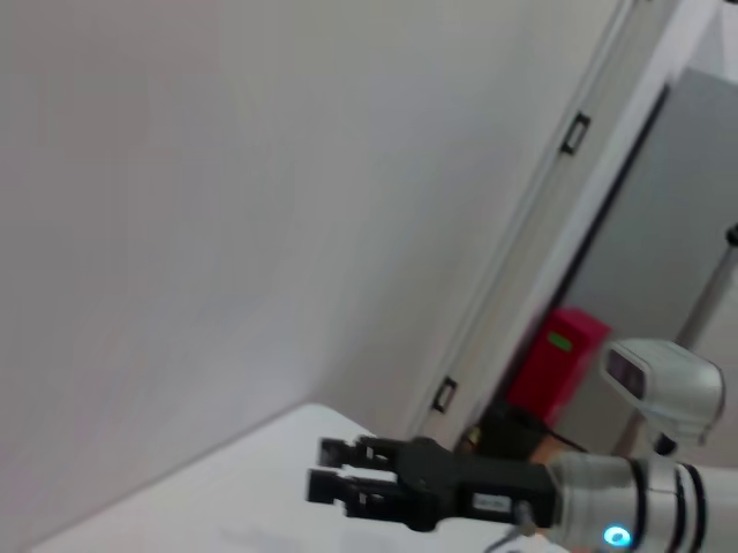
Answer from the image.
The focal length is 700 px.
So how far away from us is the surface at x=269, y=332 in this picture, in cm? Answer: 58.4 cm
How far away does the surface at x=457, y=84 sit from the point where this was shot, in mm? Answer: 689 mm
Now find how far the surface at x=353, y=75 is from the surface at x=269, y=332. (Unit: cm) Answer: 21.8 cm
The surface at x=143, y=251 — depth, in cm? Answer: 39.4 cm
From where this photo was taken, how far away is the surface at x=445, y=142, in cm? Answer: 74.0 cm
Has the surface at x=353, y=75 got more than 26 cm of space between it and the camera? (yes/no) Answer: yes
